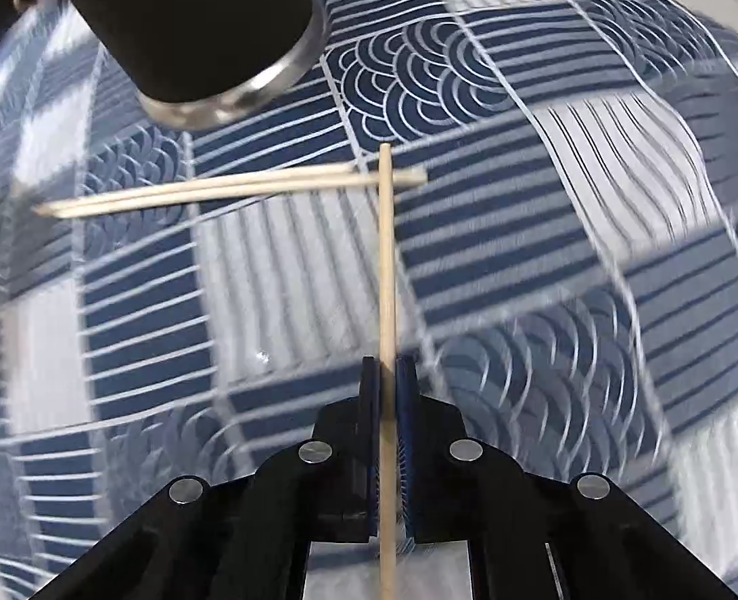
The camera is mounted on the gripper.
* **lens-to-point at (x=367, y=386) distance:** 109 millimeters.
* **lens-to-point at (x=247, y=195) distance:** 165 millimeters.
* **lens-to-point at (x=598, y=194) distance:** 143 millimeters.
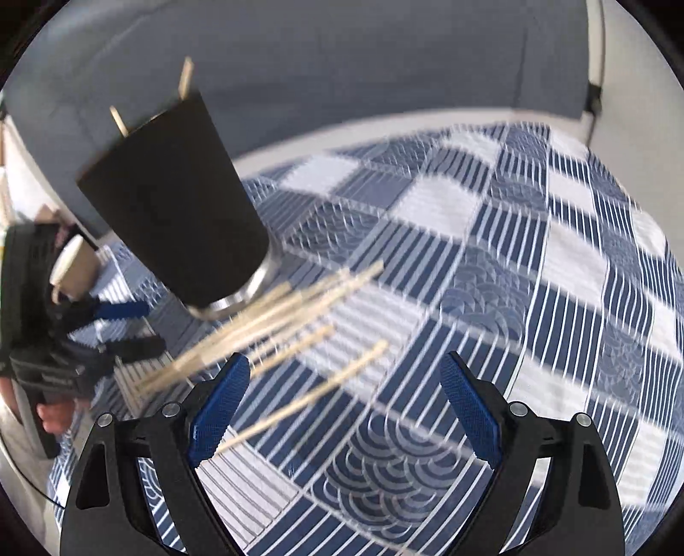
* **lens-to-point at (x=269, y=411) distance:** 158 millimeters.
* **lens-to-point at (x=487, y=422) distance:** 64 millimeters.
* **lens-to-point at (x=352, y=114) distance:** 346 millimeters.
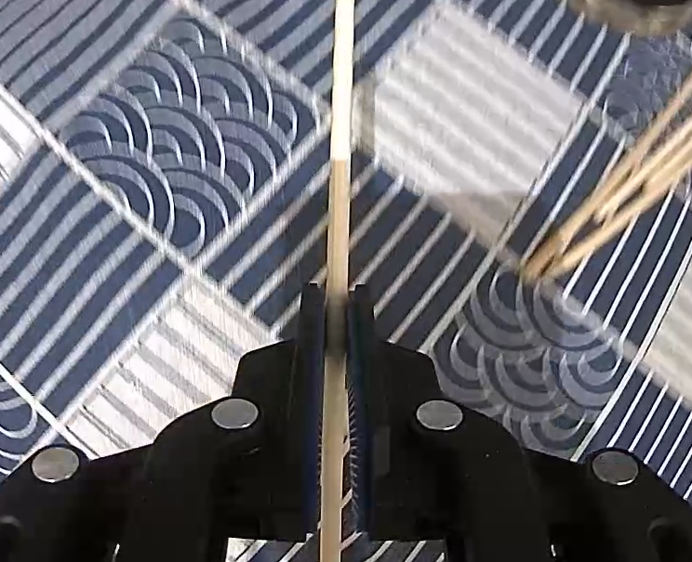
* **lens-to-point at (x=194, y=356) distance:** 187 millimeters.
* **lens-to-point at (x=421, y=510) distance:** 74 millimeters.
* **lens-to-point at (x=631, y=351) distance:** 210 millimeters.
